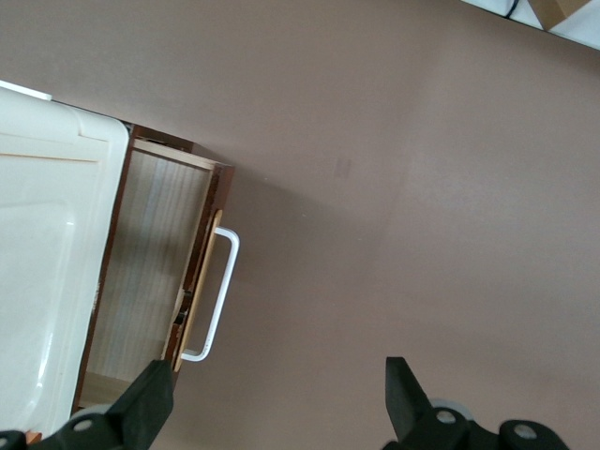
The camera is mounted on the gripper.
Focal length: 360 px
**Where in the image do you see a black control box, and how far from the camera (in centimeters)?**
I can't find the black control box in this picture.

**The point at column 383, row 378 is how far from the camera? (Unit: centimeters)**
roughly 62.7 centimeters

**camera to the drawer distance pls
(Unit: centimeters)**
roughly 43.3 centimeters

